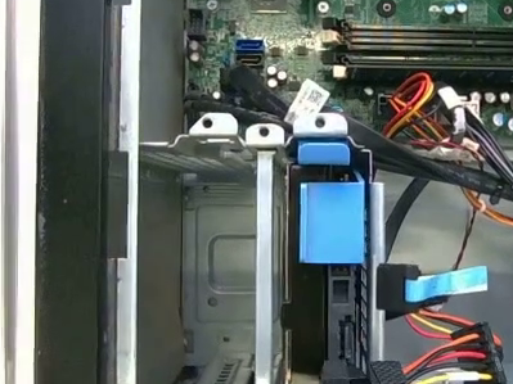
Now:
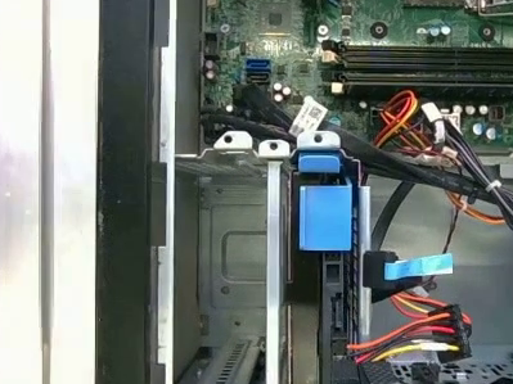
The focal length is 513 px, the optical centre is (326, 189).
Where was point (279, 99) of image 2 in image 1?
[274, 85]
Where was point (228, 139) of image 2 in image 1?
[207, 123]
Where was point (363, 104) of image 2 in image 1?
[369, 91]
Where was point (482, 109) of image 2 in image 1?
[504, 97]
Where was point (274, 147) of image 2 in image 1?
[265, 133]
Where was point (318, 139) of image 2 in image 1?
[320, 123]
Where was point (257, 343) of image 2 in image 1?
[249, 363]
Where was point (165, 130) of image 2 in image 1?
[126, 110]
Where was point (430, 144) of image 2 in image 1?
[447, 135]
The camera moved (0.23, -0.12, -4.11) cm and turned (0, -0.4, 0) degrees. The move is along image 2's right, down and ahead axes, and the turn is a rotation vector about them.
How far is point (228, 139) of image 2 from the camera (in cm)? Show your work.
Same point in image 1: (207, 123)
Lens distortion: small
With the camera's turn undone = (207, 123) rotated by (0, 0.4, 0) degrees = (211, 123)
Disparity in x = 211 - 228 = -17 px
Pixels from centre = 211 - 326 = -115 px
Depth = (focal length · move right - pixels from centre · move ahead) / disparity = (513 · 0.23 - (-115) · (-4.11)) / (-17) = (117.99 - 472.65) / (-17) = -354.66 / (-17) = 20.9 cm
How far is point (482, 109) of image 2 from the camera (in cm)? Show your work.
Same point in image 1: (504, 97)
Lens distortion: small
With the camera's turn undone = (504, 97) rotated by (0, 0.4, 0) degrees = (508, 97)
Disparity in x = 508 - 482 = 26 px
Pixels from centre = 508 - 326 = 182 px
Depth = (focal length · move right - pixels from centre · move ahead) / disparity = (513 · 0.23 - 182 · (-4.11)) / 26 = (117.99 - (-748.02)) / 26 = 866.01 / 26 = 33.3 cm
